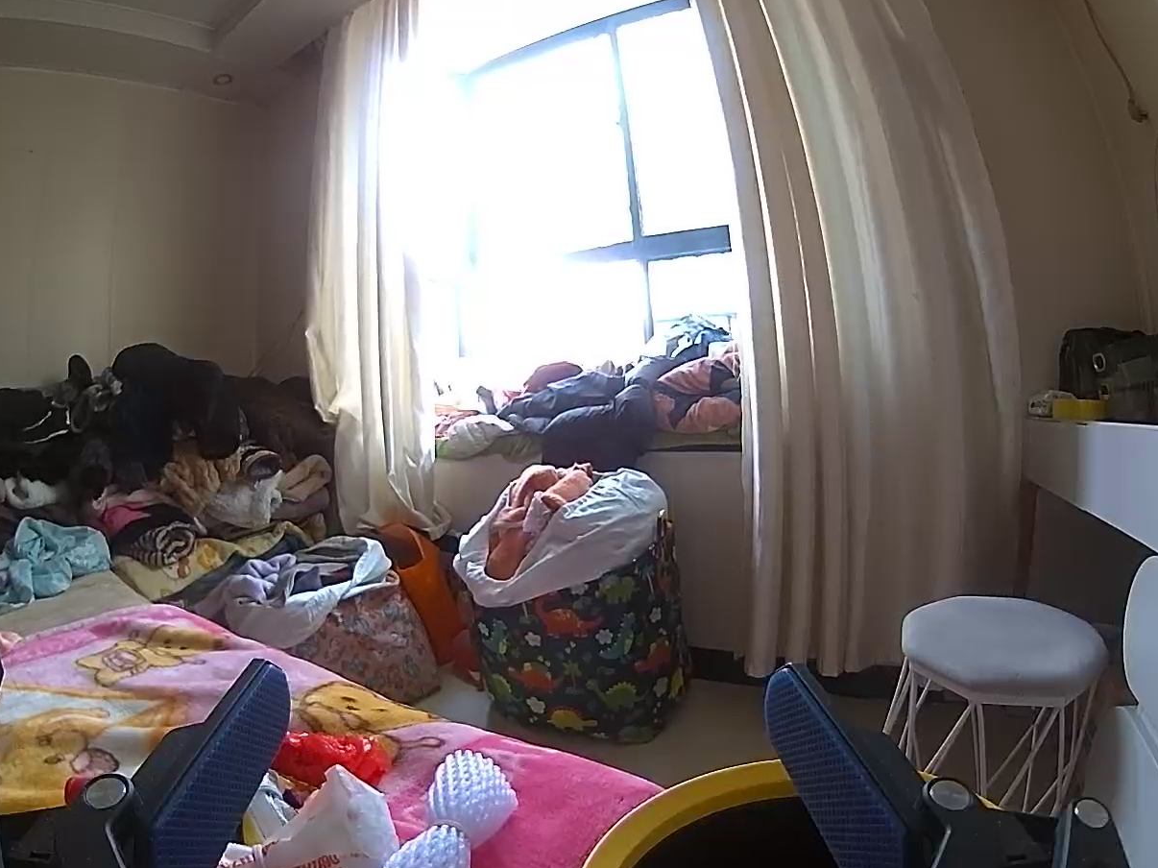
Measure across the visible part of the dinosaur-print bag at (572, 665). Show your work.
Actual span ≈ 51.6 cm
Edges: (493, 703), (681, 615)
Span in the image = √((681 − 493)² + (703 − 615)²) = 208 px
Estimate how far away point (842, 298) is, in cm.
110.7
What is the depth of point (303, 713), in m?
0.476
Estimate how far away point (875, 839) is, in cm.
6.7
